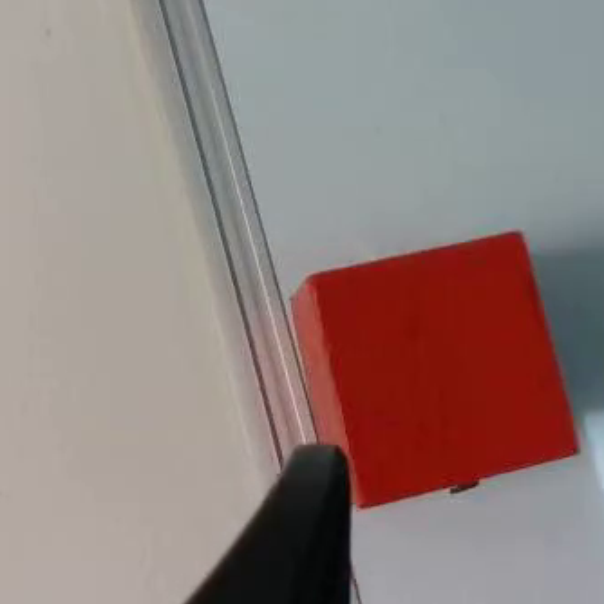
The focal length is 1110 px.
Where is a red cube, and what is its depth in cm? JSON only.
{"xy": [438, 364], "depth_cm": 24.8}
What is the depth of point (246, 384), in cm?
29.2
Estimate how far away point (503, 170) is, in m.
0.323
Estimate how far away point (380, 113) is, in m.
0.320
